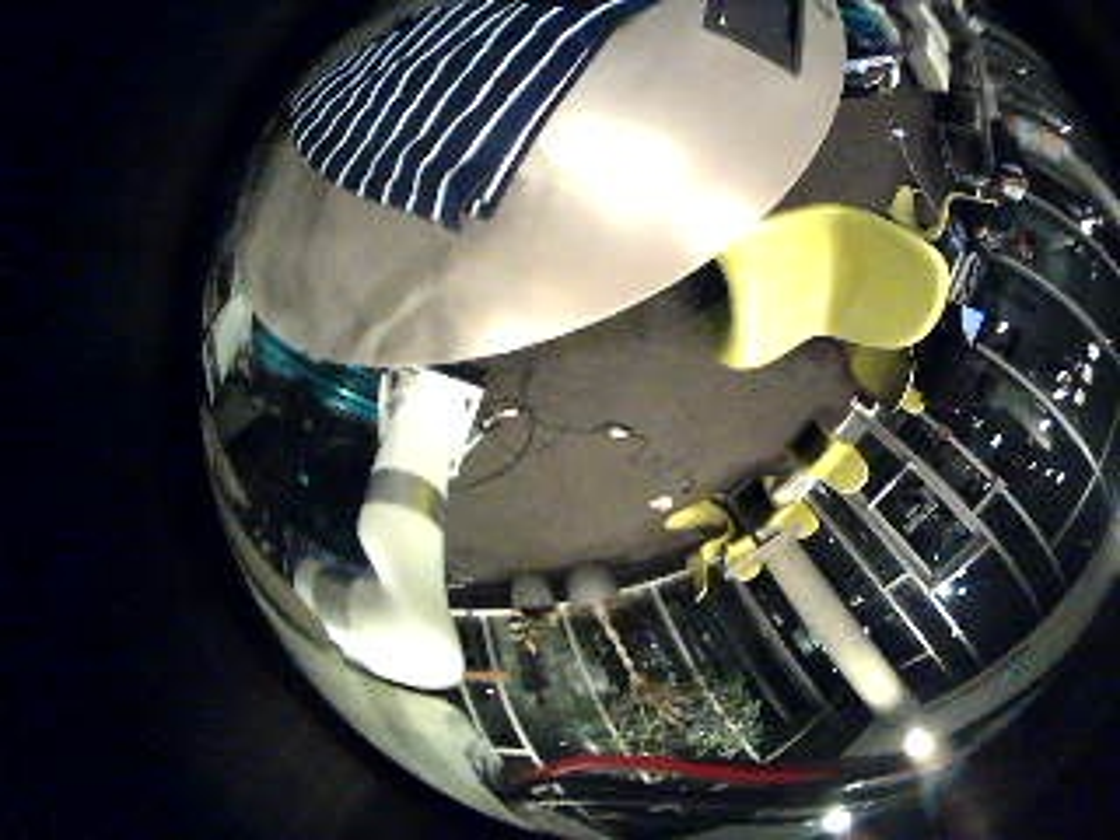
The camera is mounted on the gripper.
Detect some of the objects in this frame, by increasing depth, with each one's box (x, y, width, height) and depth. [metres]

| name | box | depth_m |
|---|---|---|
| yellow chair | [718, 206, 230, 165] | 0.720 |
| yellow chair | [847, 343, 70, 63] | 1.013 |
| yellow chair | [665, 500, 73, 102] | 2.357 |
| yellow chair | [805, 438, 67, 59] | 2.374 |

